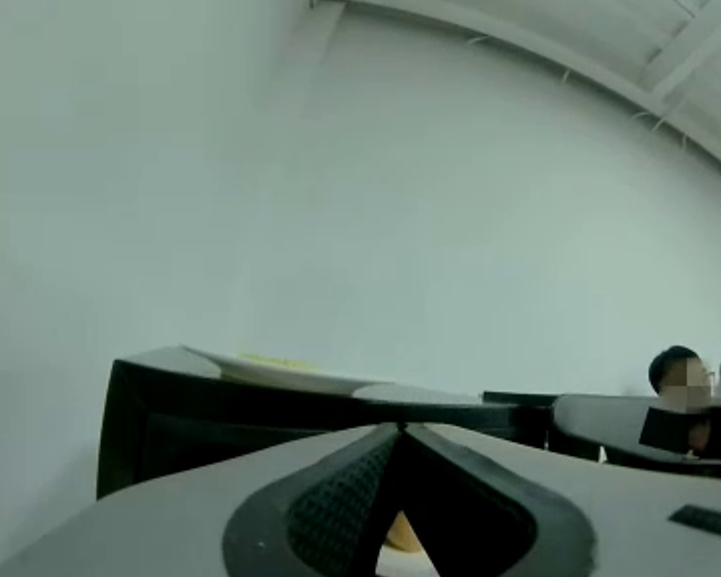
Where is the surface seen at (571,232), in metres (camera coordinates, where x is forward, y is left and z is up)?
(1.079, -0.880, 0.234)

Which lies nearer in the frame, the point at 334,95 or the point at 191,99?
the point at 191,99

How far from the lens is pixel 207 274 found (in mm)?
877

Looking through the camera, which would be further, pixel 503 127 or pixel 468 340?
pixel 503 127

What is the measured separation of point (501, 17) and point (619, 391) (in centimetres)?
188.3

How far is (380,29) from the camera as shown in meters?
1.224

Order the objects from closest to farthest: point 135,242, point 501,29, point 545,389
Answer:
point 135,242 → point 545,389 → point 501,29

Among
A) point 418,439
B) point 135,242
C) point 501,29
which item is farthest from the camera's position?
point 501,29

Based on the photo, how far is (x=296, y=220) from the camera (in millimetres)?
982

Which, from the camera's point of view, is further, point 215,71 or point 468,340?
point 468,340

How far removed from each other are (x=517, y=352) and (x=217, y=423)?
3.396ft

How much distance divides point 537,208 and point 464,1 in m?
1.166

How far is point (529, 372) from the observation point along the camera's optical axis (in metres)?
0.950

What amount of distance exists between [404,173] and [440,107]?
40.3 cm

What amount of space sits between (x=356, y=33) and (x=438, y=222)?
3.478 ft

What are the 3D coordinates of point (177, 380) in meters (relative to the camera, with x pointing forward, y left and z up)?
(0.140, 0.092, -0.046)

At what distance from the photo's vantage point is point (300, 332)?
36.03 inches

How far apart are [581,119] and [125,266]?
1.986 meters

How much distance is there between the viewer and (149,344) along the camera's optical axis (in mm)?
668

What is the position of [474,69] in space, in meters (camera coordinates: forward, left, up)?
(1.220, -0.539, 1.085)

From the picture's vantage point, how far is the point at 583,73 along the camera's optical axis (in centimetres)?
119.6

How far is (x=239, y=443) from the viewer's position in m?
0.145

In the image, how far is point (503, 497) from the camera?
0.201 feet
